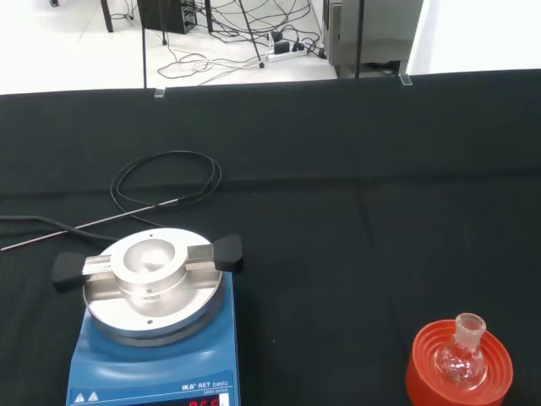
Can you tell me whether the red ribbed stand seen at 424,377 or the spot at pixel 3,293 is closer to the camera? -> the red ribbed stand seen at 424,377
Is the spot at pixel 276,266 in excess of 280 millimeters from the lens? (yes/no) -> yes
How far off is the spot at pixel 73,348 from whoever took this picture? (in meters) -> 0.584 meters
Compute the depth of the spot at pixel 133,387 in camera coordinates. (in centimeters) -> 47.6 centimeters
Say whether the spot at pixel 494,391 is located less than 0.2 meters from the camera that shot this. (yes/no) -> no
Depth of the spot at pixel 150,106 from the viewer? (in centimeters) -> 99.9 centimeters
